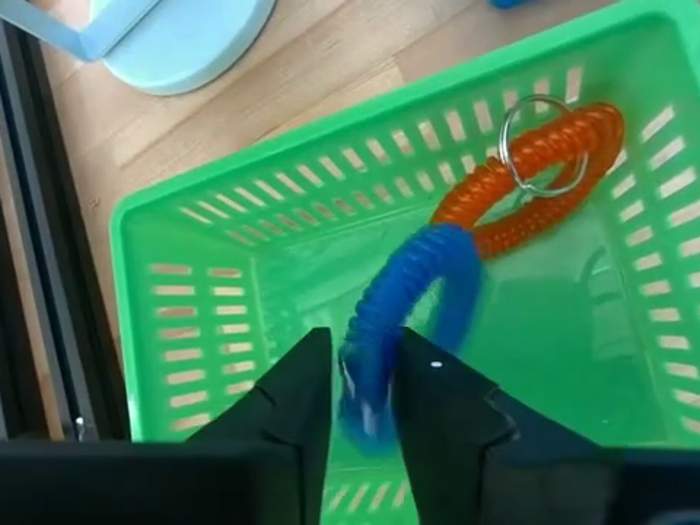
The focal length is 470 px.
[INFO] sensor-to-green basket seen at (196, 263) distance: 160 mm
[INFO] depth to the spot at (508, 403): 72 mm
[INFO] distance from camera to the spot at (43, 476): 34 mm
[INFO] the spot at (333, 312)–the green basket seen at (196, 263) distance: 52 mm
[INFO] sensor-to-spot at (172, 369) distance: 144 mm
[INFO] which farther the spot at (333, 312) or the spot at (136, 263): the spot at (333, 312)
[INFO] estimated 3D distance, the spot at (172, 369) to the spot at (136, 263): 35 mm
